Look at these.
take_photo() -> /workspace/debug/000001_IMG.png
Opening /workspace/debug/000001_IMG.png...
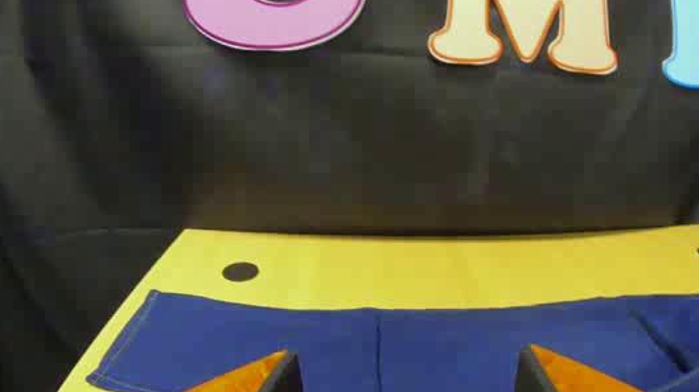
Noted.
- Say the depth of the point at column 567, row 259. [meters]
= 0.618
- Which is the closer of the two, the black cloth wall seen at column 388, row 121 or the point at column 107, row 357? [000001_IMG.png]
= point at column 107, row 357
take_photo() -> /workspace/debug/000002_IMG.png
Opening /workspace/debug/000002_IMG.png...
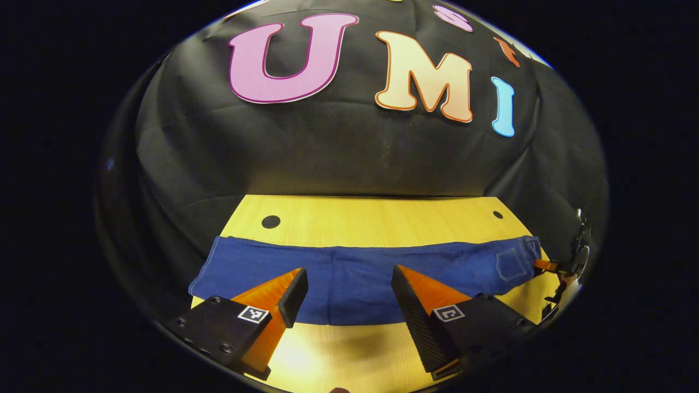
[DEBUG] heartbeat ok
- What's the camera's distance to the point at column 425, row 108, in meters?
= 0.140
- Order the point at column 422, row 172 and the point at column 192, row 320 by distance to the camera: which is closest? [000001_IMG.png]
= point at column 192, row 320
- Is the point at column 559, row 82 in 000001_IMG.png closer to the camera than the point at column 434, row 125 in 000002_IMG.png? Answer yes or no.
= no
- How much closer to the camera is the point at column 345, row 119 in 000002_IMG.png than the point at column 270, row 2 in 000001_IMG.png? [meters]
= 0.363
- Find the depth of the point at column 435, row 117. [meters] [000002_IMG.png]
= 0.148
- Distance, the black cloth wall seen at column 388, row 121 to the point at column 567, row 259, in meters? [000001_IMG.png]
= 0.386
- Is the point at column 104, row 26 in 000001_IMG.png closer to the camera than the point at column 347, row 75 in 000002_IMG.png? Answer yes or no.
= no
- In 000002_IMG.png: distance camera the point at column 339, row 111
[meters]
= 0.139
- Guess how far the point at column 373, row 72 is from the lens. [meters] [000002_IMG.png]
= 0.111
